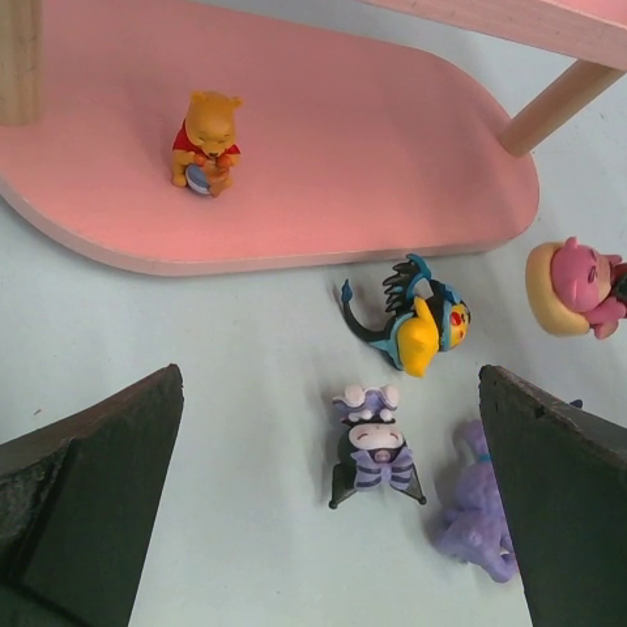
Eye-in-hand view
Estimate how far from the lens the purple-and-white figurine at (371, 444) is. If something is missing from the image, reply can't see it. -> about 25.5 centimeters
Where in the image can you see the black-and-yellow figurine? If something is missing from the image, reply can't see it. -> (414, 320)
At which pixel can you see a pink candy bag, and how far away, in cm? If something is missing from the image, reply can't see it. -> can't see it
How far back from the lens is the wooden post at (564, 105)? If something is missing from the image, reply can't see it. -> about 37.2 centimeters
